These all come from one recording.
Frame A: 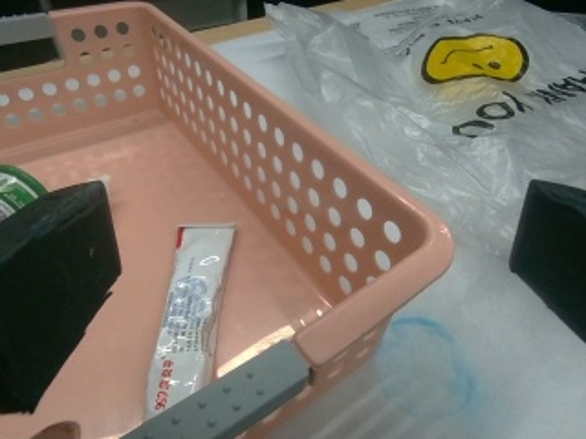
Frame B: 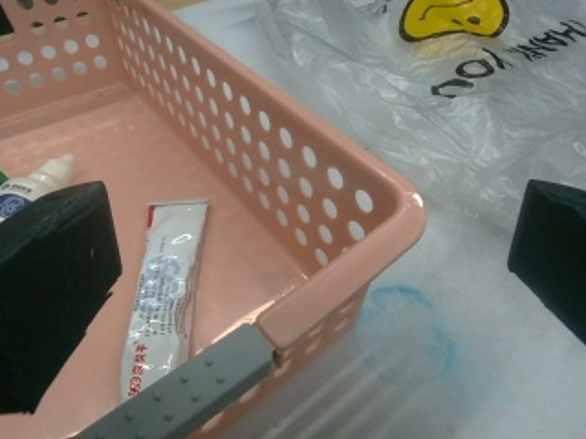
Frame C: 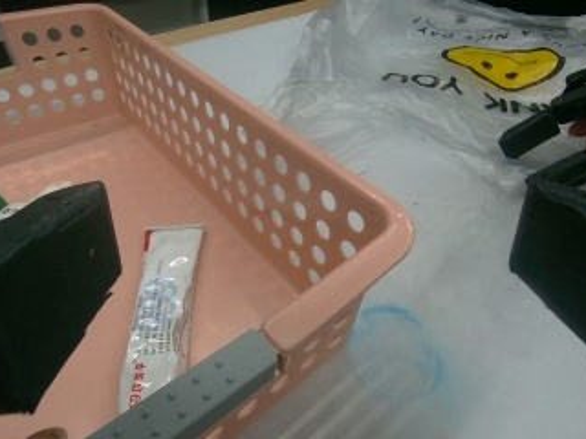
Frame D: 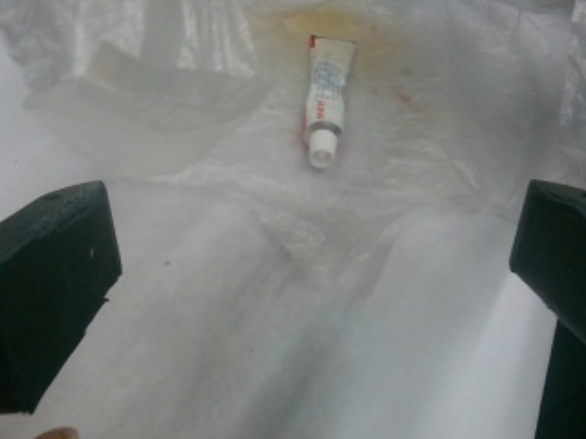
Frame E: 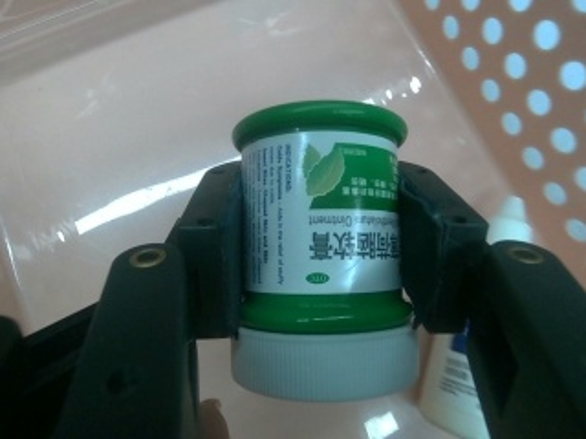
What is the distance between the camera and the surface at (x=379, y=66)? 17.4 centimetres
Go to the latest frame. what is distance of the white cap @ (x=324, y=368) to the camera 8.0 centimetres
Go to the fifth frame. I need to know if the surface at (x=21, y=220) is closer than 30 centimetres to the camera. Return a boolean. true
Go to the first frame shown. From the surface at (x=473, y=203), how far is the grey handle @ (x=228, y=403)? 22.8 centimetres
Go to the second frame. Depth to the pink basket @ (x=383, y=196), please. 13.0 centimetres
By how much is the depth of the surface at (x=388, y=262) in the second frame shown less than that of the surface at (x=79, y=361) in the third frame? 7.1 centimetres
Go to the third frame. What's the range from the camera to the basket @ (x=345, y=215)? 15.3 centimetres
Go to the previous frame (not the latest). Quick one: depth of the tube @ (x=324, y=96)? 24.2 centimetres
